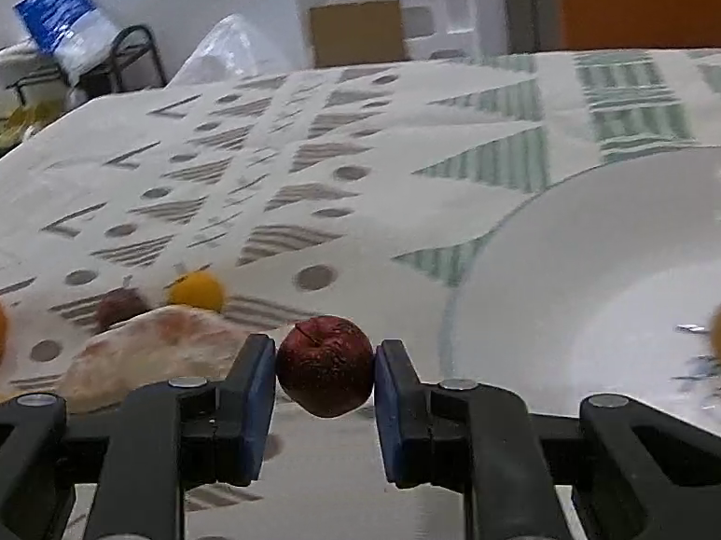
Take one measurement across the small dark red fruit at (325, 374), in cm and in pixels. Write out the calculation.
Physical span ≈ 1.9 cm
Endpoints: (325, 315), (325, 418)
Span in the image = 418 - 315 = 103 px
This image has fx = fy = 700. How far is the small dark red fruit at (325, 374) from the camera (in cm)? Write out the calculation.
Distance from the camera = focal length * physical span / span in the image = 700 * 1.9 / 103 = 12.9 cm
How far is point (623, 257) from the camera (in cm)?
26.4
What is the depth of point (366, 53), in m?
1.79
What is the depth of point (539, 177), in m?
0.35
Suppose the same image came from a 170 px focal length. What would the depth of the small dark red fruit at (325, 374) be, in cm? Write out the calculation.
Distance from the camera = focal length * physical span / span in the image = 170 * 1.9 / 103 = 3.1 cm
